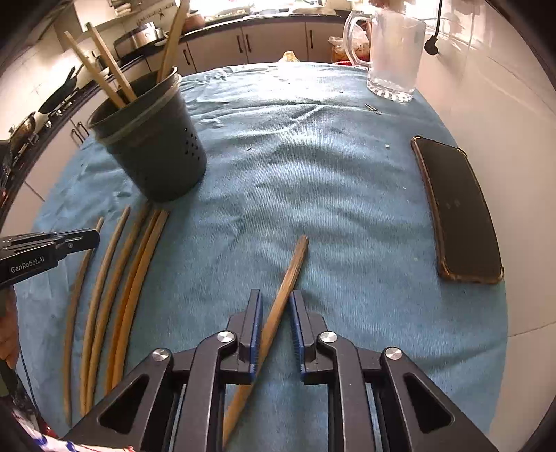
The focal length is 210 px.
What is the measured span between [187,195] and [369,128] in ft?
0.676

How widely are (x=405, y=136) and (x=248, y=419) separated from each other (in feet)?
0.982

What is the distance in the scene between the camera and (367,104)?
0.739ft

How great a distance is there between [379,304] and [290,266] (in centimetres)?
6.4

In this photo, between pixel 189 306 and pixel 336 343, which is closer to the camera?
pixel 336 343

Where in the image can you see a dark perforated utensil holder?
(153, 139)

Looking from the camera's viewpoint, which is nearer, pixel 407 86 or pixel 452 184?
pixel 452 184

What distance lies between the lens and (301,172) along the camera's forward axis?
0.574ft

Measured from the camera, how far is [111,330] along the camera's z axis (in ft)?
0.419

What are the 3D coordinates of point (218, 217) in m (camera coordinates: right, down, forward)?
(-0.044, -0.018, 0.164)

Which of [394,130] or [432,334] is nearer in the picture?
[432,334]

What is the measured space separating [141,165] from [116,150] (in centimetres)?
2.5

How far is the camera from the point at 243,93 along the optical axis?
26.5 centimetres

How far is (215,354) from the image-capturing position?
0.220 ft

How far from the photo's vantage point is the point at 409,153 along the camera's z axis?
0.587ft

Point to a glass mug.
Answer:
(393, 49)

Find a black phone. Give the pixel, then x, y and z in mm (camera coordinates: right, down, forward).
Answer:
(455, 209), at (161, -28, 137)

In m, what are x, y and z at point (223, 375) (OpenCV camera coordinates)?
(-0.019, 0.049, 0.065)

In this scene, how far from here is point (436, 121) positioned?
20.8 cm

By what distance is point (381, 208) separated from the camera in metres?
0.153
